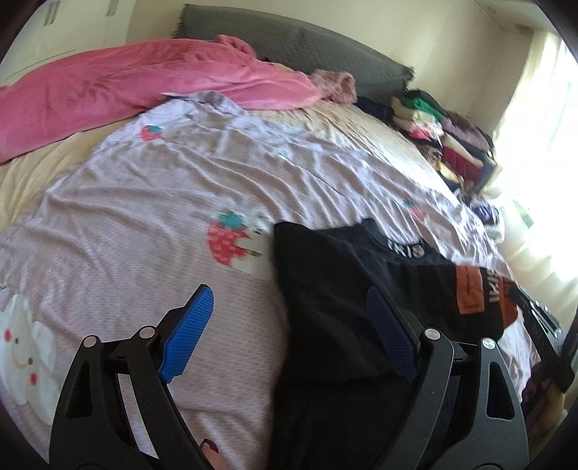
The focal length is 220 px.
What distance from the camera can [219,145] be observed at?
0.364 m

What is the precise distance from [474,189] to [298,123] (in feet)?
5.648

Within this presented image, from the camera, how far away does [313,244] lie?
8.79 inches

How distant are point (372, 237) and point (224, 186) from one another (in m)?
0.214

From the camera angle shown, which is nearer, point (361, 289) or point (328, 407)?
point (328, 407)

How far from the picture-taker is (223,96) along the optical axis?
520 mm

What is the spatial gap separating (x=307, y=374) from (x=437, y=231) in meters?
0.432

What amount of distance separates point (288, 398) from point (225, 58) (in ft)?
3.102

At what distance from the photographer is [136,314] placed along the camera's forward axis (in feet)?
0.478

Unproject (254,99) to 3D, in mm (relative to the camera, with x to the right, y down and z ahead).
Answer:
(-117, -446, 657)

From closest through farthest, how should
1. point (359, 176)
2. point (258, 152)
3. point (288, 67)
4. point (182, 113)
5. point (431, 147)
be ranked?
point (258, 152) < point (359, 176) < point (182, 113) < point (431, 147) < point (288, 67)

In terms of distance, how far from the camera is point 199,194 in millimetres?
263

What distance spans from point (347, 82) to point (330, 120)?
0.845 meters

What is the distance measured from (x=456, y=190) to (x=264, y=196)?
179.6 cm

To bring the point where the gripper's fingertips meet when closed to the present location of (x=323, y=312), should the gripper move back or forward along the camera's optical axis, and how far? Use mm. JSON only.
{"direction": "forward", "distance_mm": 56}

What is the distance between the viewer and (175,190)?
255 millimetres

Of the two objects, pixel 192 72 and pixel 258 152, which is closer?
pixel 258 152

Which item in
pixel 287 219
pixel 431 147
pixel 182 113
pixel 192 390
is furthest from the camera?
pixel 431 147

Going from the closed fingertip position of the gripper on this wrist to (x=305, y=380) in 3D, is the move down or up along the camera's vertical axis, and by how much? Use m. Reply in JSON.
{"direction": "down", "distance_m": 0.079}

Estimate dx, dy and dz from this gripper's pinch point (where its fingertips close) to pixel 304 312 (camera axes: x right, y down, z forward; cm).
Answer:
(1.4, 3.7, 5.5)

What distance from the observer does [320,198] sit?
339 mm

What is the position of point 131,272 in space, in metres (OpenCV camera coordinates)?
(-0.147, 0.039, 0.168)

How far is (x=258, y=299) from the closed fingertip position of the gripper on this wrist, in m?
0.077

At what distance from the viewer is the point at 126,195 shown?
0.729ft

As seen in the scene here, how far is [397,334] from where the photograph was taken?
0.244 feet

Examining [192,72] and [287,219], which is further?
[192,72]

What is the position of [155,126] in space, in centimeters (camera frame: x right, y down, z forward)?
(-28.9, -22.5, 38.2)
